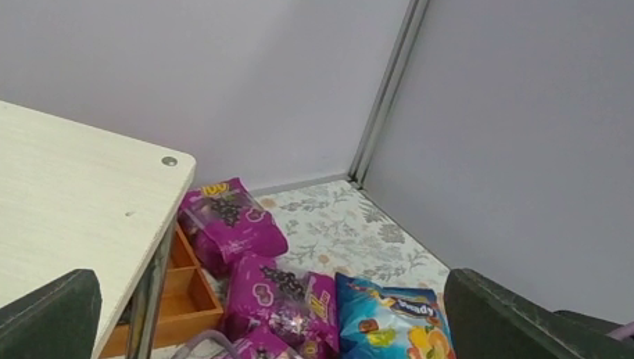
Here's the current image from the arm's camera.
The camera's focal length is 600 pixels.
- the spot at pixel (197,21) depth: 86.1cm.
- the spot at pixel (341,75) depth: 110.9cm.
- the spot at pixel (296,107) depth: 108.0cm.
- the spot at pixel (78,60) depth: 77.6cm.
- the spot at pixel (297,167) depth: 117.4cm.
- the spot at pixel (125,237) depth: 36.8cm.
